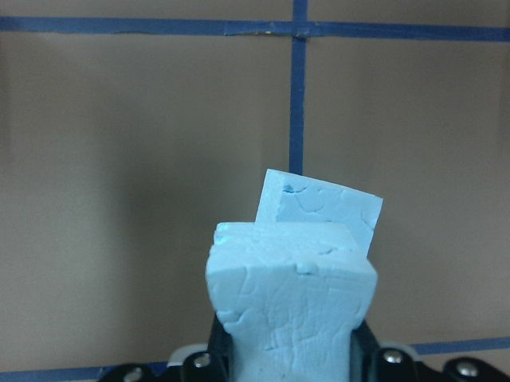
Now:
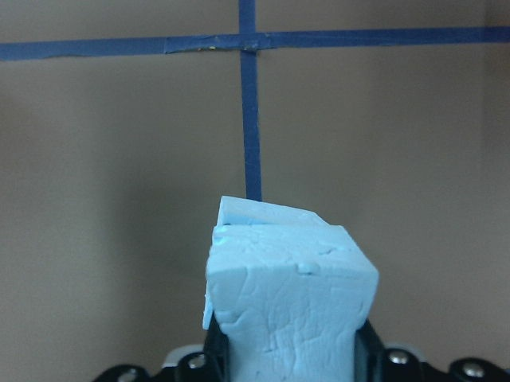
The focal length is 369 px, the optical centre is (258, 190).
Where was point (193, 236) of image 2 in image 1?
[239, 204]
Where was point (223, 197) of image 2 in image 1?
[268, 170]
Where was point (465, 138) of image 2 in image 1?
[484, 127]
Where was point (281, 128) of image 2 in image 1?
[324, 109]
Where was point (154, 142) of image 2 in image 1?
[209, 116]
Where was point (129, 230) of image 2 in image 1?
[182, 195]
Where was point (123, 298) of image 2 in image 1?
[172, 258]
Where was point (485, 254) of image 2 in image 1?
[496, 231]
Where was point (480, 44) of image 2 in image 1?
[501, 44]
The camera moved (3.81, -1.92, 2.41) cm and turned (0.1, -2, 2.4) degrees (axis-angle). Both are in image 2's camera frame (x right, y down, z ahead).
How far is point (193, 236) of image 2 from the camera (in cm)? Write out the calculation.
Same point in image 1: (239, 204)
Lens distortion: small
Corrected for the turn = (239, 204) rotated by (-0.1, 2, -2.4) degrees = (253, 205)
Shift in x = 253 − 193 = 60 px
Pixels from centre = 253 − 258 = -5 px
Depth = (focal length × move right − pixels from centre × move ahead) ÷ shift = (369 × 3.81 − (-5) × 2.41) ÷ 60 = (1405.89 − (-12.05)) ÷ 60 = 1417.94 ÷ 60 = 23.6 cm
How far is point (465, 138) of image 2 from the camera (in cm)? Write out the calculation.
Same point in image 1: (484, 127)
Lens distortion: small
Corrected for the turn = (484, 127) rotated by (-0.1, 2, -2.4) degrees = (499, 116)
Shift in x = 499 − 465 = 34 px
Pixels from centre = 499 − 258 = 241 px
Depth = (focal length × move right − pixels from centre × move ahead) ÷ shift = (369 × 3.81 − 241 × 2.41) ÷ 34 = (1405.89 − 580.81) ÷ 34 = 825.08 ÷ 34 = 24.3 cm
